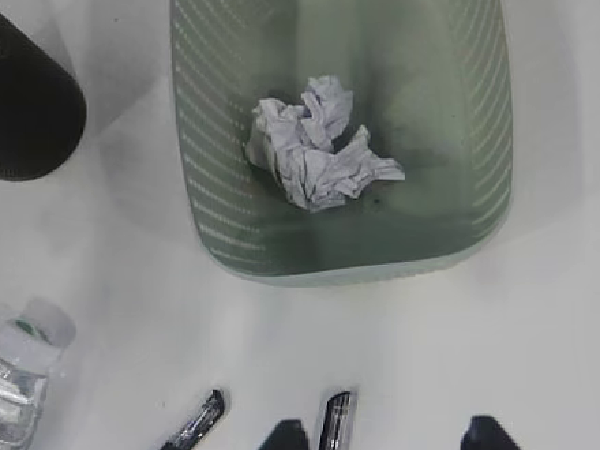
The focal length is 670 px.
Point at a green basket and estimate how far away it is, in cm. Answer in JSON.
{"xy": [424, 64], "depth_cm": 39.7}
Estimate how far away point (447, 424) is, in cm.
37.1
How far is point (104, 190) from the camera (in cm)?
40.7
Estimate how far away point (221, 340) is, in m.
0.39
